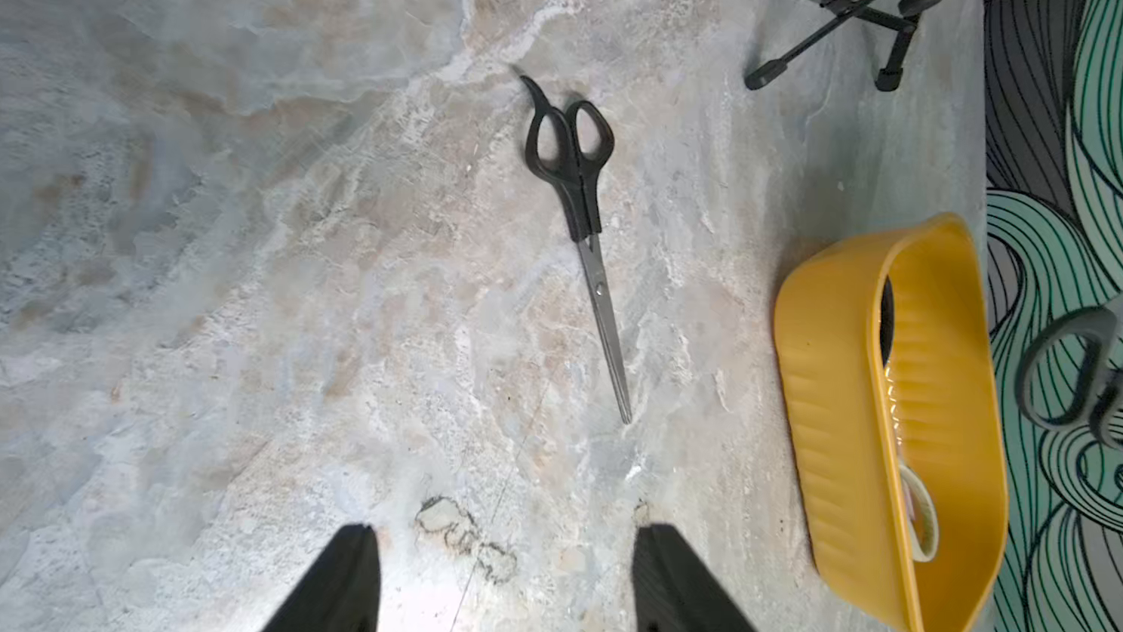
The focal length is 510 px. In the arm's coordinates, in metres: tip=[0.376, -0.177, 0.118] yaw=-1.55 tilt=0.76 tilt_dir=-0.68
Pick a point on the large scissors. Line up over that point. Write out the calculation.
Large scissors: at (573, 171)
Spot straight below the gripper: (351, 431)
Error right in the image ≈ 0.098 m
Error up in the image ≈ 0.103 m
Image right, in the arm's axes = (cos(yaw), sin(yaw)) = (cos(-1.55), sin(-1.55)) = (0.021, -1.000)
Image up, in the arm's axes = (-sin(yaw), cos(yaw)) = (1.000, 0.021)
Move = error right · image right + error up · image up = 0.098 · (0.021, -1.000) + 0.103 · (1.000, 0.021) = (0.105, -0.096) m
Goal = tip + move = (0.376, -0.177) + (0.105, -0.096) = (0.481, -0.273) m
Length of the move = √(0.105² + (-0.096)²) = 0.142 m
Lined up before moving (within 0.02 m)? 0.142 ≥ 0.02, so no
